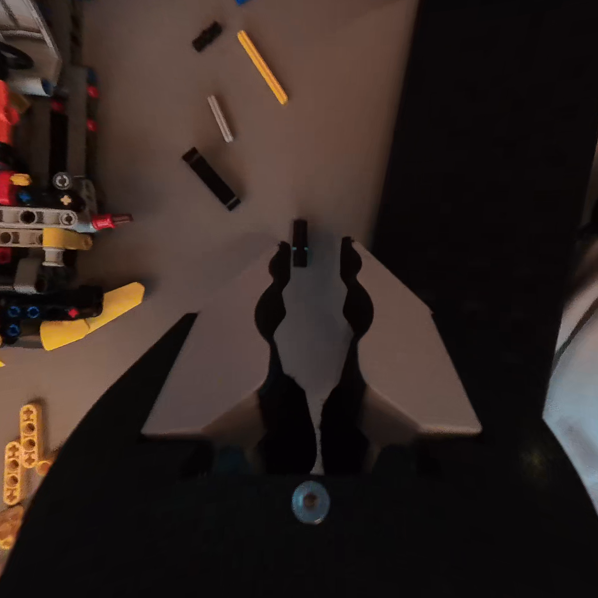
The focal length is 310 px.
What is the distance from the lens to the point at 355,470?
0.15 meters

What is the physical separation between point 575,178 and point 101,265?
9.38 inches

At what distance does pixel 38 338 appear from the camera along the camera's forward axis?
0.545 feet

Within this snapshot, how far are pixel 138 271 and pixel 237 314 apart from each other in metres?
0.10

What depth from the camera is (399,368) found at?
0.08 metres

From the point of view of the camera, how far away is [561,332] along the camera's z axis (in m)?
0.16

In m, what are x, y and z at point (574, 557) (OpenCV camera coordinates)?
(0.042, 0.039, 0.047)

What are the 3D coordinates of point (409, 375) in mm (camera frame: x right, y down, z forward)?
(27, 18, 76)

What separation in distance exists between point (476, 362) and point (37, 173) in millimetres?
195

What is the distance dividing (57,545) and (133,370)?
0.115 feet

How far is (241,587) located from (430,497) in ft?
0.10

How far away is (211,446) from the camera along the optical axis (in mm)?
66

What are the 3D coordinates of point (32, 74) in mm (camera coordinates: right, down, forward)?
(-113, -96, 136)

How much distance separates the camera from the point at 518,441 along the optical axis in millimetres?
61

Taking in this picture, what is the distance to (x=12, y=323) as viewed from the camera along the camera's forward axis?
14.3cm

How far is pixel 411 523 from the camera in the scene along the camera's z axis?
0.158ft

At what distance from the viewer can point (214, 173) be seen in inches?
6.05

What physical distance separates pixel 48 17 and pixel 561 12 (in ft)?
0.79
